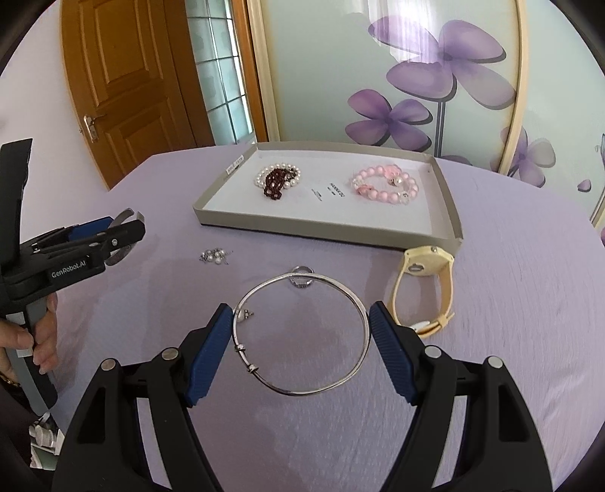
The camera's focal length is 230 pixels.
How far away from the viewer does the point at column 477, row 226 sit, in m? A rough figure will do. 0.23
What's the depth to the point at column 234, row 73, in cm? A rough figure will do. 197
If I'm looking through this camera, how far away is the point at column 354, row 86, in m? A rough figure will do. 0.56
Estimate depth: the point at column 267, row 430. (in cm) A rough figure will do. 12
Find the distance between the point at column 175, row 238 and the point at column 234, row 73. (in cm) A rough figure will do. 260
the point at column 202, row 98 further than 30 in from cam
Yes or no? Yes.
